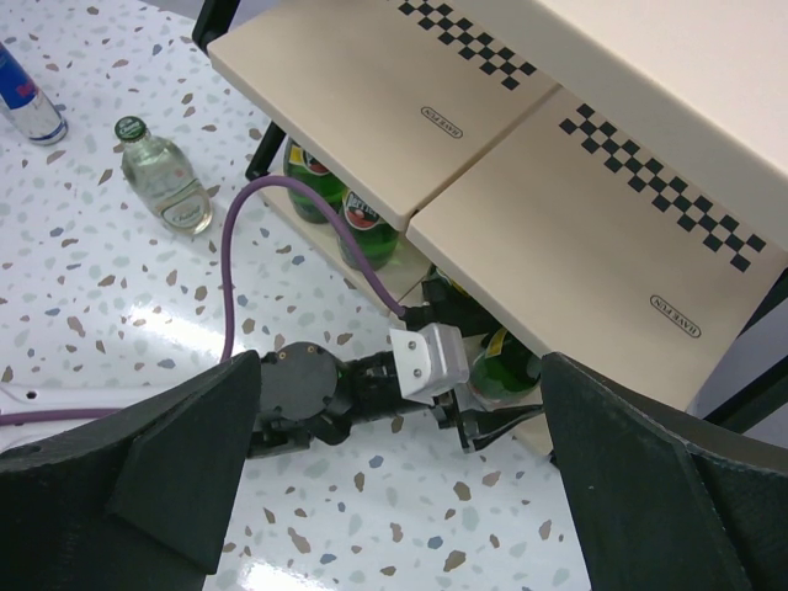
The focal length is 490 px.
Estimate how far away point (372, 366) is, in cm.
40.2
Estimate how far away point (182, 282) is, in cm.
57.1
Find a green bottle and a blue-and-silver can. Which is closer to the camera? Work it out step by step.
Green bottle: pixel (507, 369), depth ≈ 43.1 cm
Blue-and-silver can: pixel (26, 105), depth ≈ 56.4 cm
Comparison: 43.1 < 56.4
Closer: green bottle
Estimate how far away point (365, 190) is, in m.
0.366
